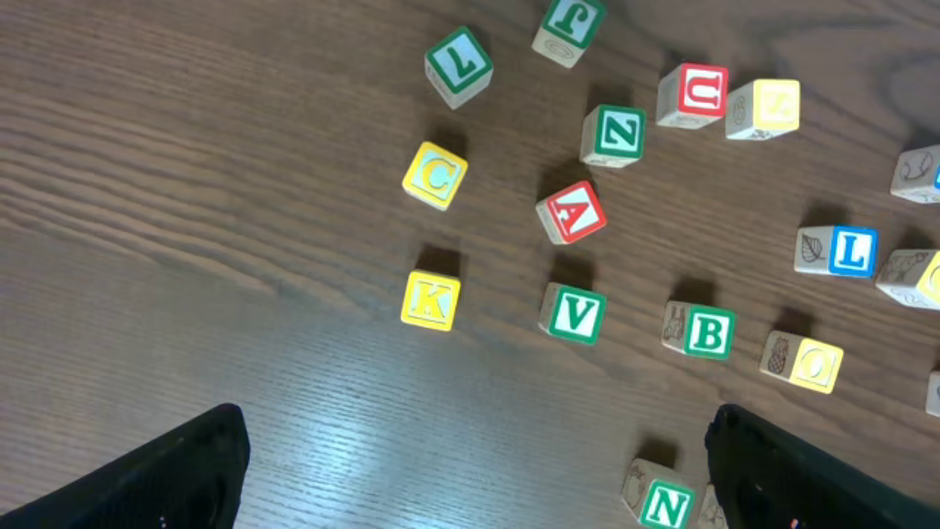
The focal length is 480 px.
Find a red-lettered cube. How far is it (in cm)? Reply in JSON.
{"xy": [573, 218], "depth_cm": 28.1}
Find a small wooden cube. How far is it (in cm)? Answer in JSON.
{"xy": [573, 306], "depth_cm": 28.3}
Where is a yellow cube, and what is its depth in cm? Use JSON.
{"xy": [432, 181], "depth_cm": 27.5}
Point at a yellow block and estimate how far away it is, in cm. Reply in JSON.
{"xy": [432, 293], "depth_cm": 27.7}
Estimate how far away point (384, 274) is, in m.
0.30
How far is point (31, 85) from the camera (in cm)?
28.6
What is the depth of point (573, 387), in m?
0.32
